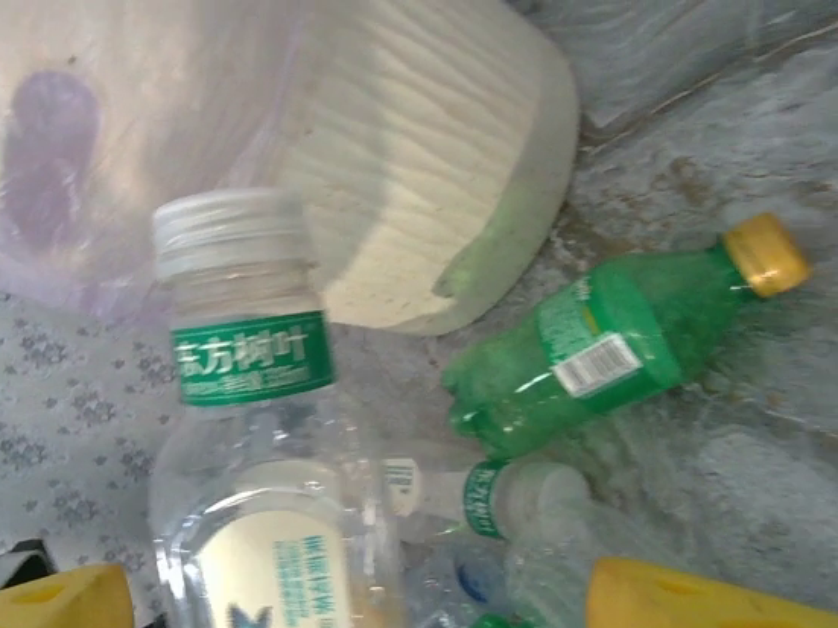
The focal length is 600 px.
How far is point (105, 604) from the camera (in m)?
0.086
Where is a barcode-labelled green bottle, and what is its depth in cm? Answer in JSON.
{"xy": [633, 330], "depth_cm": 23.3}
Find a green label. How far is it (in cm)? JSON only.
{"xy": [251, 361], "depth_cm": 13.7}
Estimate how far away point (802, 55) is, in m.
0.245
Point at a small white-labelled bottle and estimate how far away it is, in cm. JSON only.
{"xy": [271, 517], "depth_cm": 12.9}
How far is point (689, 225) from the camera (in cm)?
27.4
